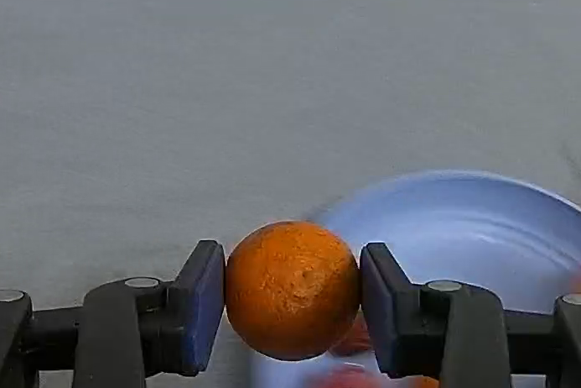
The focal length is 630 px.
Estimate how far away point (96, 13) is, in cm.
38.0
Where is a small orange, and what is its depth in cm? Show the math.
Position in the image: (293, 277)
Opposite edges: (292, 222), (292, 359)
Span in the image = 359 − 222 = 137 px
True span ≈ 3.4 cm
Distance = focal length × true span / span in the image = 630 × 3.4 / 137 = 15.6 cm
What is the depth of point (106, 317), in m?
0.090
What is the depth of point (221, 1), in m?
0.404
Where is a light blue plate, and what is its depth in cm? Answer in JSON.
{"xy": [503, 235], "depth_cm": 30.1}
